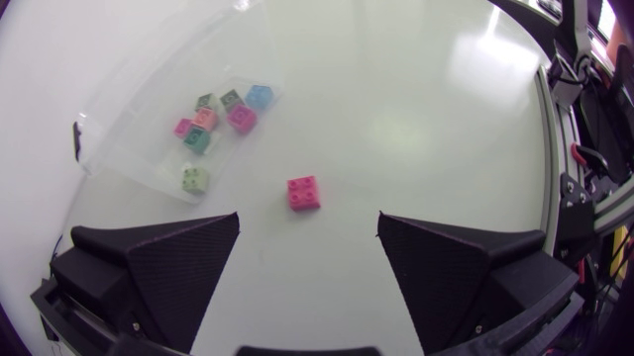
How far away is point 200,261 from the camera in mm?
70

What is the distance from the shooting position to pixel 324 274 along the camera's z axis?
214 millimetres

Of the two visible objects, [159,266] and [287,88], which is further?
[287,88]

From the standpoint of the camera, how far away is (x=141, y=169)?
17.9 cm

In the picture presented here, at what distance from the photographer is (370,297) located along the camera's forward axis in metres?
0.193

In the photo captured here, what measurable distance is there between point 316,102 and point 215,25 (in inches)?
7.46

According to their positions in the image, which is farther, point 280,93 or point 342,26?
point 342,26

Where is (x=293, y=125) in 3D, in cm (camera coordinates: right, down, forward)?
(-2.0, -5.1, 31.3)

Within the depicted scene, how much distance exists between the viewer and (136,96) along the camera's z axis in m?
0.137

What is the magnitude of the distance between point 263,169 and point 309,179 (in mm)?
75

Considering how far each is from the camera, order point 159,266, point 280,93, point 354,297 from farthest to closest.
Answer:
point 280,93 → point 354,297 → point 159,266

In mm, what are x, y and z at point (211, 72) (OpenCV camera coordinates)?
(-100, -92, 205)

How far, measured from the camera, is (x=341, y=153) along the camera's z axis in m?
0.277

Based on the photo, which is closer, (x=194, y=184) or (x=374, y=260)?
(x=374, y=260)

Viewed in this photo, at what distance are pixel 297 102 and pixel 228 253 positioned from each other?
27.5 cm

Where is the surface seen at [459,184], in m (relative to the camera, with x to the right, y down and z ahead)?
(0.182, 0.028, 0.225)

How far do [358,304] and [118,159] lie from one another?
0.266 m

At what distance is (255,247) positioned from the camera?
0.241 m

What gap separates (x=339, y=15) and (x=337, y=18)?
17 millimetres

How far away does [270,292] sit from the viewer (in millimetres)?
214

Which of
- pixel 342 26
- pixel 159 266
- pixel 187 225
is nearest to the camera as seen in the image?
pixel 159 266

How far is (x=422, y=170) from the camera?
0.244 metres

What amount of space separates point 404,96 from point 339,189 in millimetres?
173
